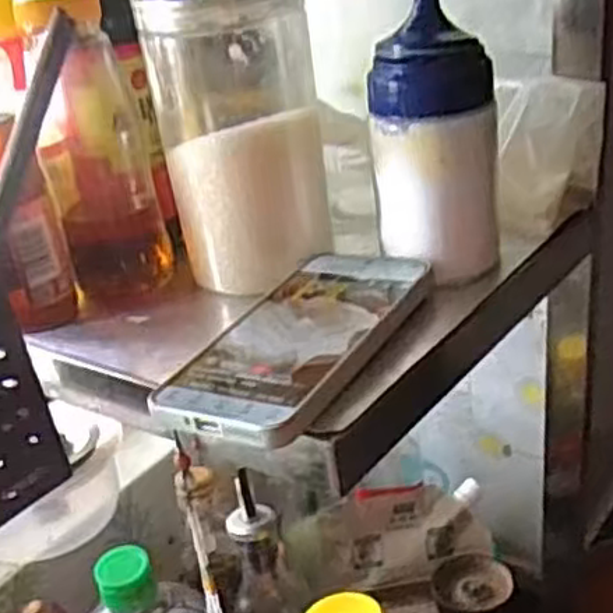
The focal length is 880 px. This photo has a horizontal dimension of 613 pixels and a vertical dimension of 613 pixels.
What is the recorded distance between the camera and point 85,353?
0.442 meters

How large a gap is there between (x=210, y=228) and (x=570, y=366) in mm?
273

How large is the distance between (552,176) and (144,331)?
0.791 feet

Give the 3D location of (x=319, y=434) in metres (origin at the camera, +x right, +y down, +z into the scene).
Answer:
(0.005, 0.053, 0.356)

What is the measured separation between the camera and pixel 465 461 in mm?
786

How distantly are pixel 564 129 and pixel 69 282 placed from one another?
284mm

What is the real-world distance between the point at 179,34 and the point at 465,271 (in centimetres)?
18.2

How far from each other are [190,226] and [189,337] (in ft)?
0.205

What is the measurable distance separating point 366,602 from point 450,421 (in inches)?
10.81

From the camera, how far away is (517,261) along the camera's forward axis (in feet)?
1.569

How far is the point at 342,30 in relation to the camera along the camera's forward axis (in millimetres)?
711

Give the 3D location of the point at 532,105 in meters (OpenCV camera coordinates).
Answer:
(0.130, -0.113, 0.520)

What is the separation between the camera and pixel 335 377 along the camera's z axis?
373 mm

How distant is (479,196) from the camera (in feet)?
1.503

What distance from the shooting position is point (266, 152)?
0.464 meters

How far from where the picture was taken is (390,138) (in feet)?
1.475

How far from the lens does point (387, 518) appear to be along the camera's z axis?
717 mm

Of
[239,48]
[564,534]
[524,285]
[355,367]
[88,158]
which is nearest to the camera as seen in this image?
[355,367]

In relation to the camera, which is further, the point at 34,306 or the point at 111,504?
the point at 111,504

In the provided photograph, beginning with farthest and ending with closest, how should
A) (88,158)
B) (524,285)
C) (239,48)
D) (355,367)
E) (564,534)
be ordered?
(564,534)
(88,158)
(524,285)
(239,48)
(355,367)

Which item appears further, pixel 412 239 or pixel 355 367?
pixel 412 239

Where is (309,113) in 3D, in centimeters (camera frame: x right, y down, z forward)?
(0.2, -9.7, 47.0)

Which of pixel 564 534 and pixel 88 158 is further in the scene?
pixel 564 534
